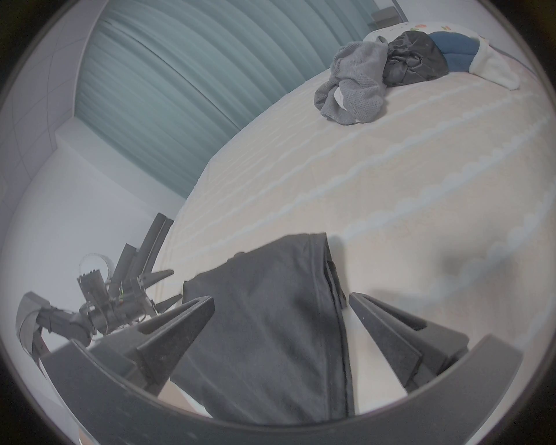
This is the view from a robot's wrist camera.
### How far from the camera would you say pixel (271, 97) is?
It's roughly 43.3in from the lens.

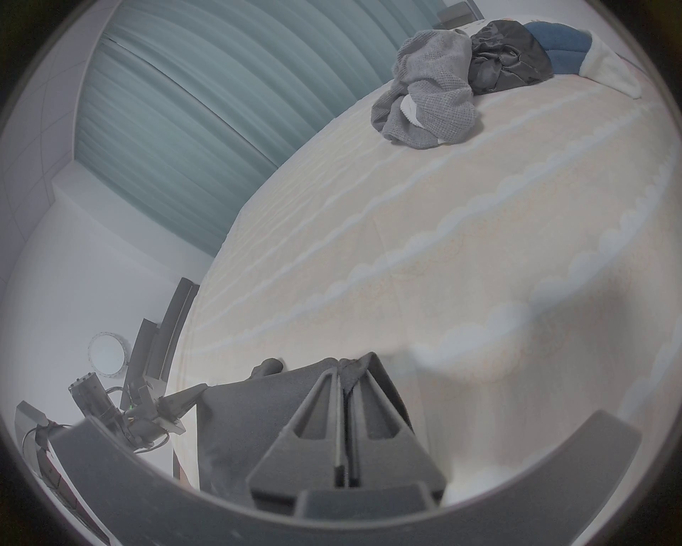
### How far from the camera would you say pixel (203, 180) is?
It's roughly 52.9in from the lens.

